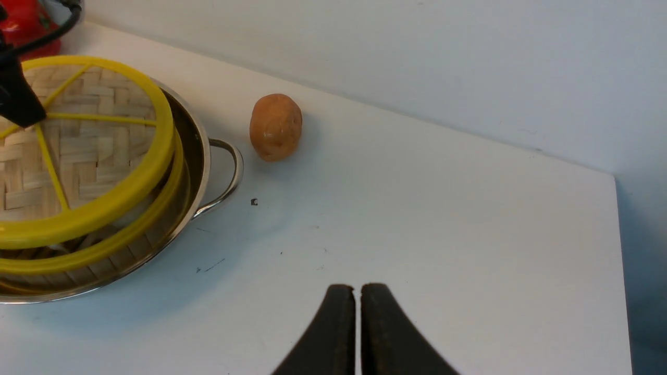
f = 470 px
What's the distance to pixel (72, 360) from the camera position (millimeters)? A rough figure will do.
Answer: Close to 435 mm.
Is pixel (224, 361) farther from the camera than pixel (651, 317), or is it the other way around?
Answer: It would be pixel (651, 317).
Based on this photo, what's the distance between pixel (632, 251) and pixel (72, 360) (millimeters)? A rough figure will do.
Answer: Best guess: 811 mm.
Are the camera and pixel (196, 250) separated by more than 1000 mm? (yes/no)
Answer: No
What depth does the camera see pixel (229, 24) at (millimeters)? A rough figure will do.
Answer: Estimated at 620 mm.
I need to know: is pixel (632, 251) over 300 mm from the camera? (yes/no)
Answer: Yes
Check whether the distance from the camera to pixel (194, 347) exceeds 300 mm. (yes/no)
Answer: Yes
